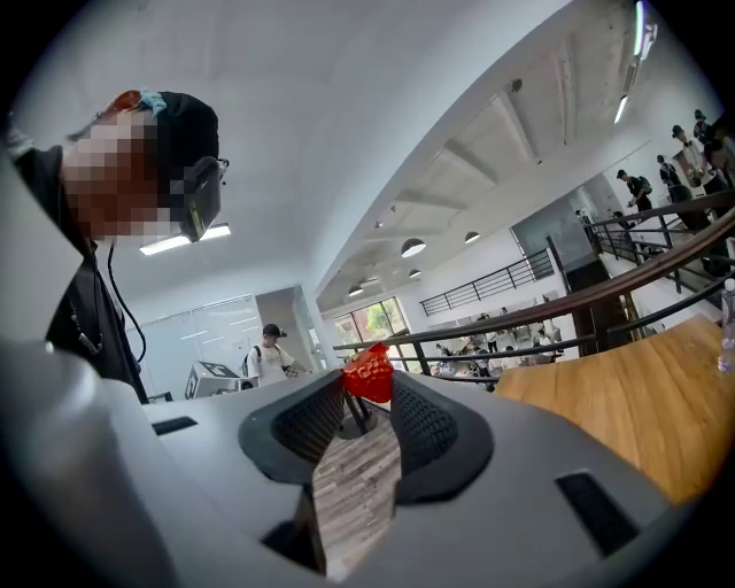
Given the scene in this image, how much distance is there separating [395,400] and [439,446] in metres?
0.041

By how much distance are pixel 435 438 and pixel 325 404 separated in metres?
0.061

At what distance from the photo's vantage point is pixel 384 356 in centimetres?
11.5

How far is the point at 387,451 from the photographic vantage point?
976 mm

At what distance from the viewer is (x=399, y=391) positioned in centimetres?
9.6

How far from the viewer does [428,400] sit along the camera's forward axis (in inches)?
2.84

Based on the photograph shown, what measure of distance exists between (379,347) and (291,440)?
0.256ft

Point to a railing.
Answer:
(574, 309)

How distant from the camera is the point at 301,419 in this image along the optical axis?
0.069 metres

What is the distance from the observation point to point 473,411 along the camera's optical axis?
58 millimetres

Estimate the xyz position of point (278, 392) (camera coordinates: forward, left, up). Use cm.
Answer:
(7.2, 4.3, -4.8)

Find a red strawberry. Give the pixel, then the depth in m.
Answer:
(369, 373), 0.108 m

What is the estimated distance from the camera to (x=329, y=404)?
3.59 inches

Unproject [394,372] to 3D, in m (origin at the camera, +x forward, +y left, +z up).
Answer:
(0.105, -0.017, -0.051)

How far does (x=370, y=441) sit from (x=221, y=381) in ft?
4.666

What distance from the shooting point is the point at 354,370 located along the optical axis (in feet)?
0.361
